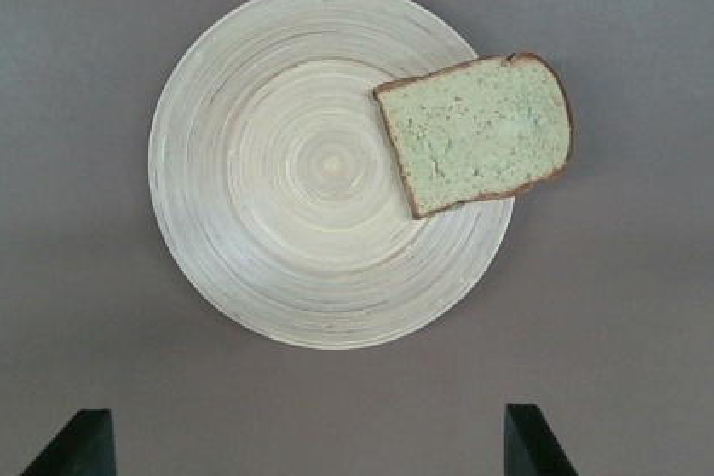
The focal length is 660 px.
- Tell me the move, in the camera's own directions (left/right, up/down, forward/back), that brings the bread located at x=479, y=128 to where the plate located at x=278, y=200 is. In meters, please. Use signs: + is right and up and forward. Answer in JSON.
- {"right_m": -0.163, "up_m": -0.059, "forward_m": 0.055}
- Is the bread wider than 0.2 m across? Answer in JSON.
- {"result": false}
